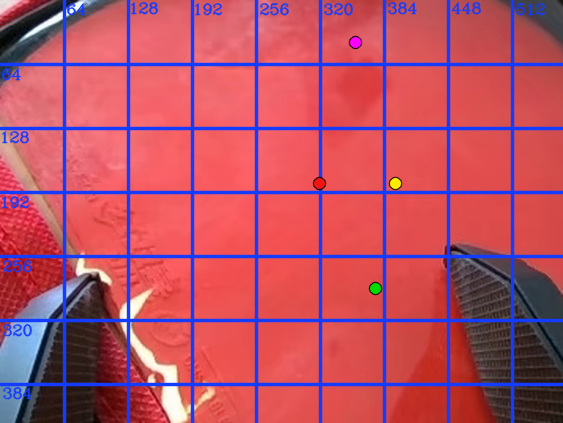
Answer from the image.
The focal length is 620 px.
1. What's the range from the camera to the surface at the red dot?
roughly 142 mm
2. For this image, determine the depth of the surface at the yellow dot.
roughly 143 mm
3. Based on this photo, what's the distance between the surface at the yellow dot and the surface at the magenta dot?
roughly 43 mm
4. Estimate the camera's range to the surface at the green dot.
roughly 130 mm
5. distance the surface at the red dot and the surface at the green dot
roughly 28 mm
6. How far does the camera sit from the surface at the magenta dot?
roughly 163 mm
